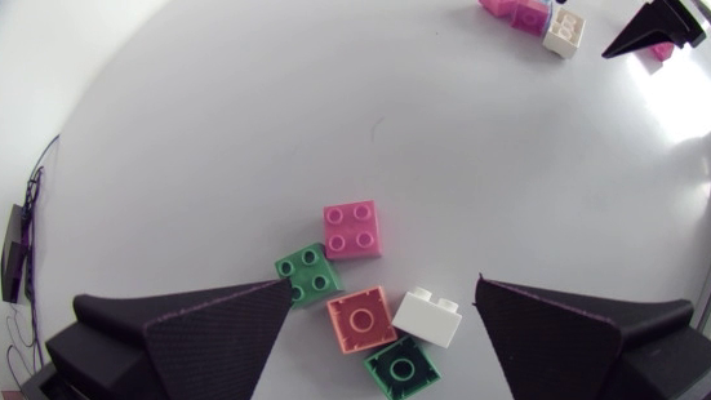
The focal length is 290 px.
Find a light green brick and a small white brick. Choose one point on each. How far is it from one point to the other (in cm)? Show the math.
Light green brick: at (309, 274), depth ≈ 16.2 cm
Small white brick: at (429, 316), depth ≈ 13.9 cm
Gap across the image ≈ 6.8 cm
Depth gap = 16.2 - 13.9 = 2.3 cm
Distance = sqrt(gap across the image^2 + depth gap^2) = sqrt(6.8^2 + 2.3^2) = 7.2 cm
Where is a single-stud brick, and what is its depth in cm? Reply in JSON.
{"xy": [360, 320], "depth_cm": 15.4}
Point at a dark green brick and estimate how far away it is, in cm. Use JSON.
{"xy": [400, 369], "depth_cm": 14.4}
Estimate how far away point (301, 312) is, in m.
0.177
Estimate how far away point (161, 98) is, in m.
0.255
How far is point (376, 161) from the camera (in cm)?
19.9
